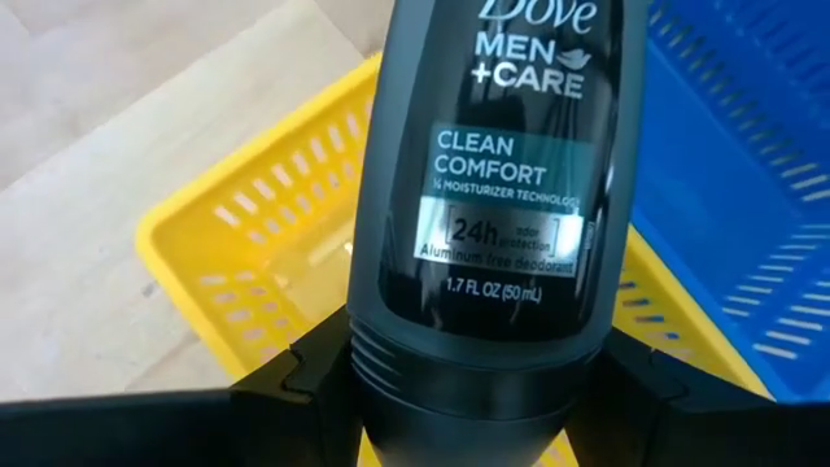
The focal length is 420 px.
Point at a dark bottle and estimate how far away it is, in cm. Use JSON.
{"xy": [494, 209], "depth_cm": 6.1}
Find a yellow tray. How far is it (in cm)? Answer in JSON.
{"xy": [247, 239], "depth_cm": 15.1}
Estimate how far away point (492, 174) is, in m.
0.060
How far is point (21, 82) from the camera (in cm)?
16.9
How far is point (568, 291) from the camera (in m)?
0.064
